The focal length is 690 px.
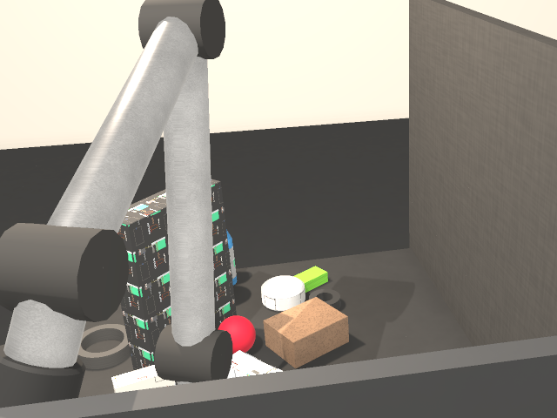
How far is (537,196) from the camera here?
2.831 ft

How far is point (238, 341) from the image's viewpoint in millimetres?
1168

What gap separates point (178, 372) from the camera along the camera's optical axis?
87.7cm

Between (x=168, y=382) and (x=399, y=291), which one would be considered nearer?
(x=168, y=382)

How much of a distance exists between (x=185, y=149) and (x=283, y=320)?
47.2 cm

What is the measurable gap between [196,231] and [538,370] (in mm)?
482

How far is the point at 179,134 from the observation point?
32.24 inches

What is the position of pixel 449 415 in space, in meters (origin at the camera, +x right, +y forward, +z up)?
(0.114, 0.461, -0.137)

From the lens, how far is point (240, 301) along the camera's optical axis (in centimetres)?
136.5

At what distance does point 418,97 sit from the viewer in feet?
4.363

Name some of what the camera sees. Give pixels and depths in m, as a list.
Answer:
- block (312, 278): 1.383 m
- box (305, 332): 1.157 m
- can (283, 293): 1.315 m

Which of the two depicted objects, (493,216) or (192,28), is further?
(493,216)

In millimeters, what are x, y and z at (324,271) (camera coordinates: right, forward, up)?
(93, 1405, -126)

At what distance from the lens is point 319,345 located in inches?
46.13

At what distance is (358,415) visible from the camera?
0.453m

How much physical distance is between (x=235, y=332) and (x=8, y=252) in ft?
2.223

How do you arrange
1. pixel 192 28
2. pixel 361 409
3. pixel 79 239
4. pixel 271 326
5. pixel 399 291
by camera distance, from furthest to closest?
pixel 399 291, pixel 271 326, pixel 192 28, pixel 79 239, pixel 361 409

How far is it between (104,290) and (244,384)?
155 mm
